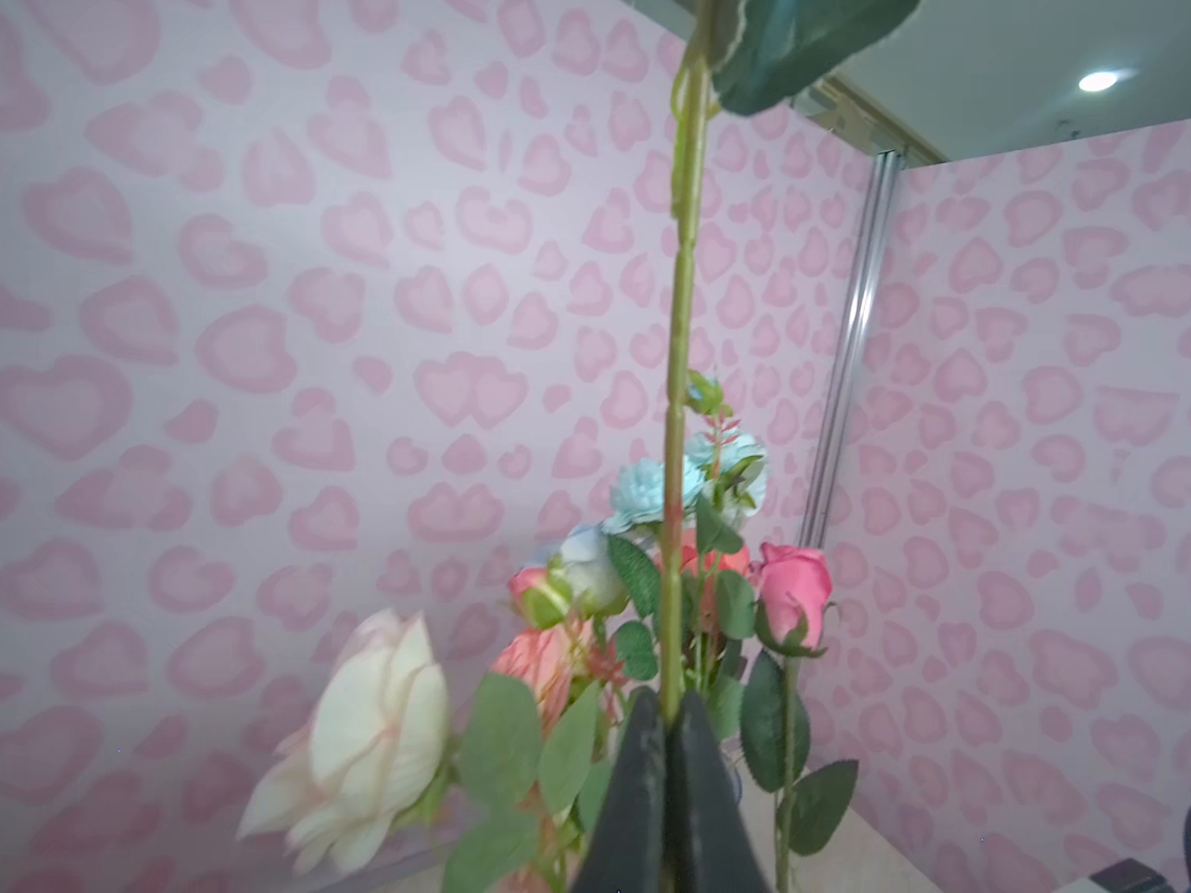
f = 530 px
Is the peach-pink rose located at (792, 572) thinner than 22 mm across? no
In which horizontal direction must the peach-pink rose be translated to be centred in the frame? left
